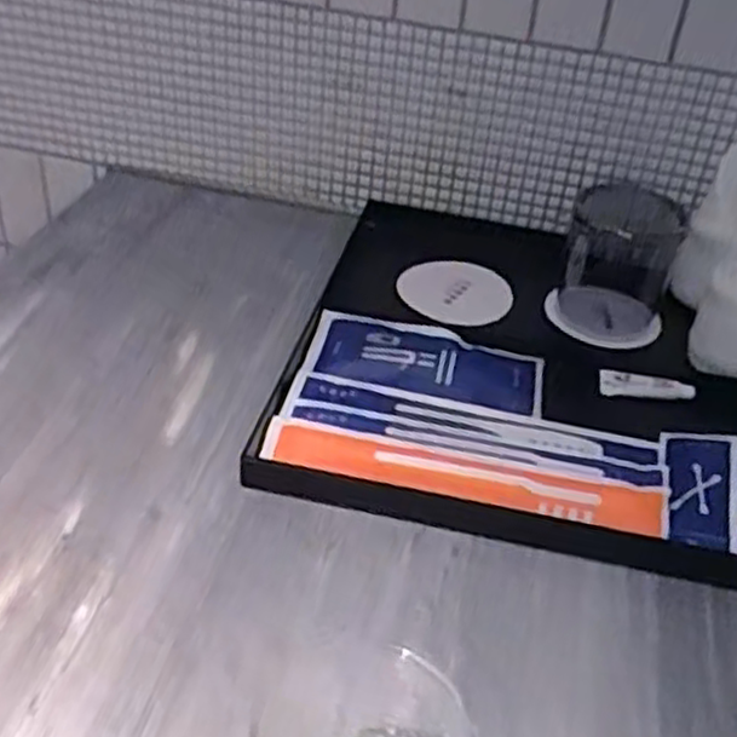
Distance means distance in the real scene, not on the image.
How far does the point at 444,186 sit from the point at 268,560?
0.354 meters

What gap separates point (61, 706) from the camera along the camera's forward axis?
1.182 feet

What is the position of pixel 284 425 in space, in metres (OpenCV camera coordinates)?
(-0.046, 0.032, 0.489)

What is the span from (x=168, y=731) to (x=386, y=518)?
0.498 ft

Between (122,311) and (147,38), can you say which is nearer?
(122,311)

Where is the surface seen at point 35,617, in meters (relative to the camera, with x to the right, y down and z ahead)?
(-0.147, 0.111, 0.392)

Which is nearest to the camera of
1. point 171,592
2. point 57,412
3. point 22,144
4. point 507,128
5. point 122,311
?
point 171,592

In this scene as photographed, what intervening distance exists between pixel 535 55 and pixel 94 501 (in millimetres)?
409

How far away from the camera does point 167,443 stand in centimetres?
48.8

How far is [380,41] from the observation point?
0.608 meters

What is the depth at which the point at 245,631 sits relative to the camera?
1.283 ft

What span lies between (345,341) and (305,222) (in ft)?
0.618

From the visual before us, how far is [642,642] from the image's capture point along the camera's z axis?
1.326 ft

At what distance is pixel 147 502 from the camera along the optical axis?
1.469ft

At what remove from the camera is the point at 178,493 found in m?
0.458

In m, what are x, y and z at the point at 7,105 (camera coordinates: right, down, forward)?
(-0.286, -0.208, 0.719)

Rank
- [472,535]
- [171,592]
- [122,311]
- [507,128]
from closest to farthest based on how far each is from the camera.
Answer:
[171,592]
[472,535]
[122,311]
[507,128]

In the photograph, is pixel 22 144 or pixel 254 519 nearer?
pixel 254 519

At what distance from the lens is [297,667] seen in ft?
1.225

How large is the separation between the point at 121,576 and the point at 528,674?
0.192 meters

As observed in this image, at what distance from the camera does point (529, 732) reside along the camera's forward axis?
14.26 inches

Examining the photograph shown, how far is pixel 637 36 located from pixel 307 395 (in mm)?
583

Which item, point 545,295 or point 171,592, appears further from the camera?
point 545,295
